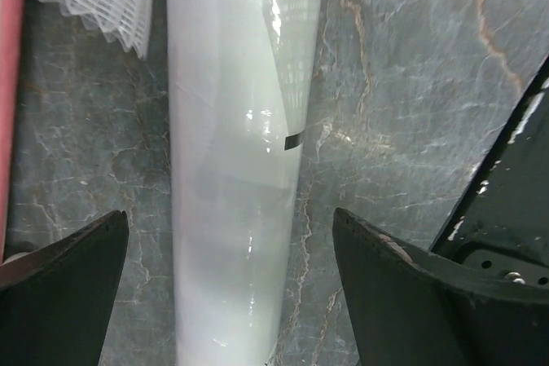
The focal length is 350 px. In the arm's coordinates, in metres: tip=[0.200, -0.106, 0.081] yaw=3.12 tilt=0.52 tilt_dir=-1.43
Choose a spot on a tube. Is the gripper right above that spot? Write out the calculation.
Tube: at (234, 138)
Where the gripper would land: (232, 201)
Offset right in the picture ≈ 0.001 m
Offset up in the picture ≈ 0.030 m
Picture right, in the arm's axes = (cos(yaw), sin(yaw)) = (cos(3.12), sin(3.12)) = (-1.000, 0.022)
Picture up, in the arm's axes = (-sin(yaw), cos(yaw)) = (-0.022, -1.000)
Move = offset right * picture right + offset up * picture up = 0.001 * (-1.000, 0.022) + 0.030 * (-0.022, -1.000) = (-0.002, -0.030) m
New position = tip + move = (0.200, -0.106) + (-0.002, -0.030) = (0.198, -0.136) m
Distance to move = sqrt((-0.002)^2 + (-0.030)^2) = 0.030 m
Lined up (within 0.02 m)? 0.030 >= 0.02, so no
